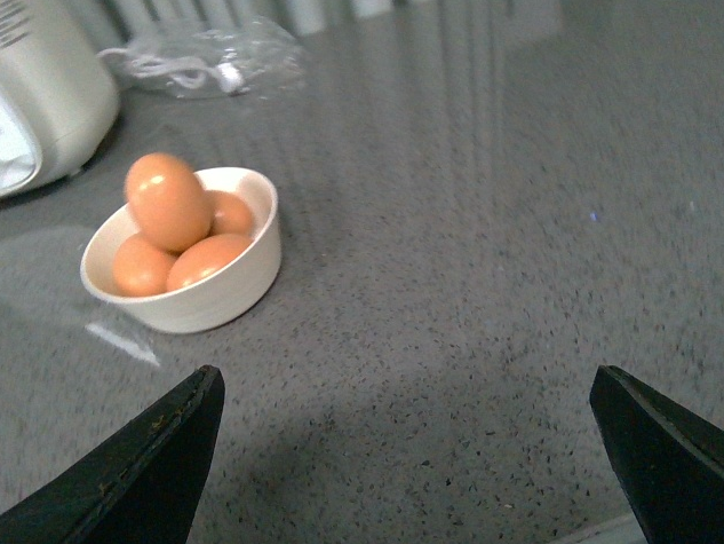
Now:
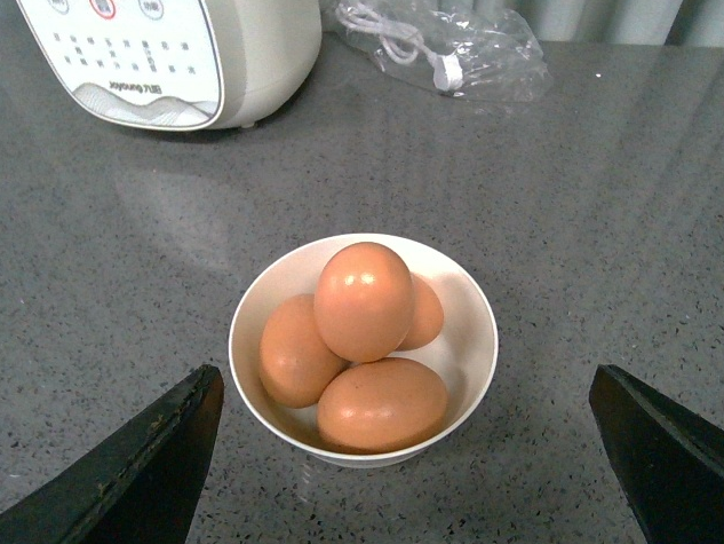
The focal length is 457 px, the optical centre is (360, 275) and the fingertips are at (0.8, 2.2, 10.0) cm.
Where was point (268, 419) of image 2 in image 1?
[127, 298]
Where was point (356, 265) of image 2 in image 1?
[144, 174]
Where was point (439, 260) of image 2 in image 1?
[231, 173]
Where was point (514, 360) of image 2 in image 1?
[319, 224]
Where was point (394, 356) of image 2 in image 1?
[213, 239]
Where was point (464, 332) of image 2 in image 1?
[265, 211]
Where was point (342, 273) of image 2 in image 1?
[136, 185]
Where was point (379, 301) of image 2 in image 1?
[170, 191]
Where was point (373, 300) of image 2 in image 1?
[165, 192]
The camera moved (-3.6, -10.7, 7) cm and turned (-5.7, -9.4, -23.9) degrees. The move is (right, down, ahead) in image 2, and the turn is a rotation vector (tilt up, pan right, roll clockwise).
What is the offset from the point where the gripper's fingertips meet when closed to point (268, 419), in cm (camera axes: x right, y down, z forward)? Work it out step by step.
Match in image 1: (127, 298)
Lens distortion: small
Corrected for the turn = (127, 298) rotated by (5.7, 9.4, 23.9) degrees = (230, 177)
Parallax in y = 177 - 419 = -242 px
Pixels from centre = 177 - 275 = -98 px
Depth = (focal length * move down - pixels from centre * move ahead) / parallax = (457 * (-10.7) - (-98) * 7) / (-242) = (-4889.9 - (-686)) / (-242) = -4203.9 / (-242) = 17.4 cm
Right of the camera = (x - centre x) * depth / focal length = (268 - 360) * 17.4 / 457 = -3.5 cm
Down from the camera = (y - centre y) * depth / focal length = (419 - 275) * 17.4 / 457 = 5.5 cm
From the fingertips = (right, down, depth) - fingertips = (-3.5, 5.5, 17.4) - (0.8, 2.2, 10.0) = (-4.3, 3.3, 7.4) cm
Between the fingers? no
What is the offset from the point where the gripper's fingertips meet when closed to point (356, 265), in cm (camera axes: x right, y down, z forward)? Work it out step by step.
Match in image 1: (144, 174)
Lens distortion: small
Corrected for the turn = (144, 174) rotated by (5.7, 9.4, 23.9) degrees = (288, 70)
Parallax in y = 70 - 265 = -195 px
Pixels from centre = 70 - 275 = -205 px
Depth = (focal length * move down - pixels from centre * move ahead) / parallax = (457 * (-10.7) - (-205) * 7) / (-195) = (-4889.9 - (-1435)) / (-195) = -3454.9 / (-195) = 17.7 cm
Right of the camera = (x - centre x) * depth / focal length = (356 - 360) * 17.7 / 457 = -0.2 cm
Down from the camera = (y - centre y) * depth / focal length = (265 - 275) * 17.7 / 457 = -0.4 cm
From the fingertips = (right, down, depth) - fingertips = (-0.2, -0.4, 17.7) - (0.8, 2.2, 10.0) = (-1.0, -2.6, 7.7) cm
Between the fingers? no
